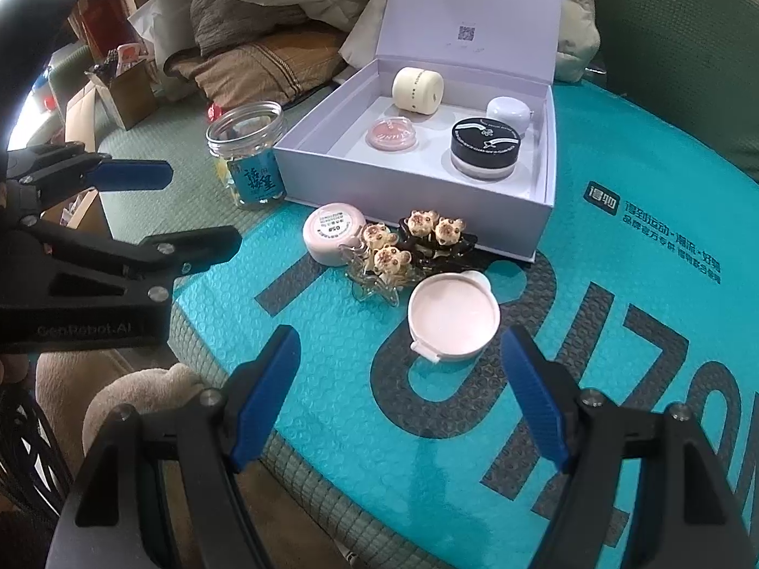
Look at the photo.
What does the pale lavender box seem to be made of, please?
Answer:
It seems to be made of stiff cardboard.
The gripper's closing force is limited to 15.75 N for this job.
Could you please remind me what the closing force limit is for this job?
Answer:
The closing force limit for this job is 15.75 N.
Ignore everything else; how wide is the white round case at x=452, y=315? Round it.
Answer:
The span of the white round case at x=452, y=315 from edge to edge is 6 centimetres.
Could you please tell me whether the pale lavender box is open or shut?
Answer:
The pale lavender box is open, with its lid raised at the back.
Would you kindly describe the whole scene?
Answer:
Black gripper parts with blue pads reach over a teal sheet printed with large dark characters, laid on a green woven surface. A pale lavender box holds several small round containers, and a pink round container, a pale pink round case and hair clips with small animal faces lie in front of it. A jar with a blue label stands to the left of the box, and cushions and cardboard boxes are in the background.
